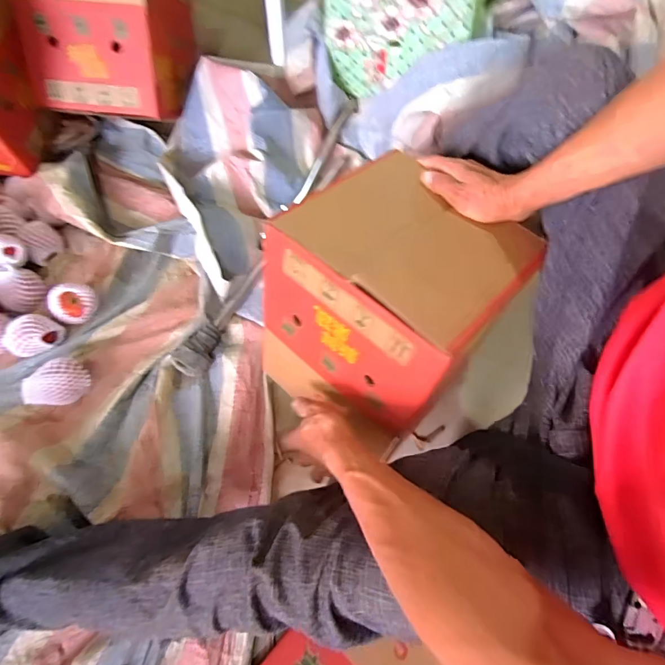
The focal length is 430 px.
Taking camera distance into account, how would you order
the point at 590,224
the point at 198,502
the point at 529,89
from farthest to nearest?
the point at 198,502
the point at 529,89
the point at 590,224

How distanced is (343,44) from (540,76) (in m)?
0.547

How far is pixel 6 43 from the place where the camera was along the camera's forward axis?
757mm

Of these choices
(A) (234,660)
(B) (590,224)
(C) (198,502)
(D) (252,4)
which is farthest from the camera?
(D) (252,4)

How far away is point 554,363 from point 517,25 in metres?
0.935

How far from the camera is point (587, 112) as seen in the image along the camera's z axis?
0.450m

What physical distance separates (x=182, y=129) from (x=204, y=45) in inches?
20.56

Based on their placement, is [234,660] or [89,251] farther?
[89,251]

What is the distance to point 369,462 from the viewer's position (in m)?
0.401

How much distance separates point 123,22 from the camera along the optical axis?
2.594 ft

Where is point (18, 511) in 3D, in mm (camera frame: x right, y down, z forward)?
(-454, 260, 621)

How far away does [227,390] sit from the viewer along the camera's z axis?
71.0 centimetres

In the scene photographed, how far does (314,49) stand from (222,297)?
1.824 feet

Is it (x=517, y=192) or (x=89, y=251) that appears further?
(x=89, y=251)

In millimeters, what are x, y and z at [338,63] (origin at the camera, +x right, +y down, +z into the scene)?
(14, -577, 922)

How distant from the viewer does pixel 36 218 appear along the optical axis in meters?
0.833

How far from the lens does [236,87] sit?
2.883 ft

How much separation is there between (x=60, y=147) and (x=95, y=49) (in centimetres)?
23.9

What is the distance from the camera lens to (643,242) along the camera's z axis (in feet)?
1.329

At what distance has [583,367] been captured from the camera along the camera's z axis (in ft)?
1.200

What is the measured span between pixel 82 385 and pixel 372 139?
0.739m

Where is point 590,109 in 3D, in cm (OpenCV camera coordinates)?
(26.8, -23.2, 44.7)

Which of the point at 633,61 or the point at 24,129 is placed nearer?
the point at 633,61
